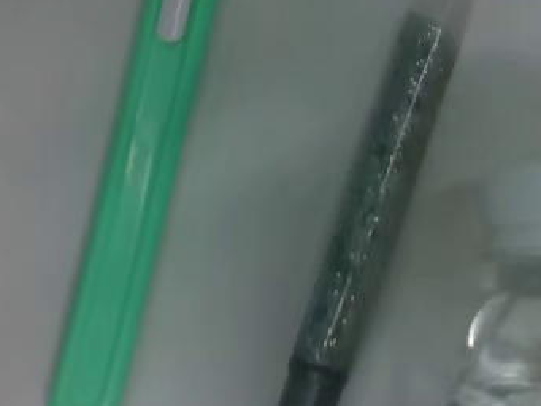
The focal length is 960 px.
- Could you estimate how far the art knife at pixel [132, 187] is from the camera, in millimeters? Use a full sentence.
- Measured from the camera, the art knife at pixel [132, 187] is 220 mm away.
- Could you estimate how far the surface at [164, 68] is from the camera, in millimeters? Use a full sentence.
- Measured from the camera, the surface at [164, 68] is 220 mm away.
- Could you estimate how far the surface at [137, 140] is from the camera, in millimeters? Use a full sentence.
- Measured from the camera, the surface at [137, 140] is 220 mm away.
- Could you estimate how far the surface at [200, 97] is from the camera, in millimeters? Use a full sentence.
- Measured from the camera, the surface at [200, 97] is 225 mm away.
